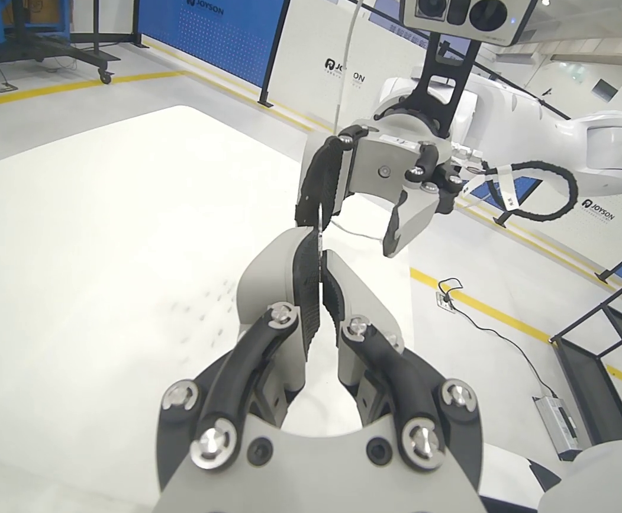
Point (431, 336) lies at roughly 1.46 m from the camera.
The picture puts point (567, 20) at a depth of 3.89 m.
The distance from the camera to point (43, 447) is 0.19 m.
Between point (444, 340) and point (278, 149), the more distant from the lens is point (278, 149).
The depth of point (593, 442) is 1.23 m.
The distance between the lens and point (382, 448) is 0.06 m.
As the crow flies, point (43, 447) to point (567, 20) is 6.93 m.
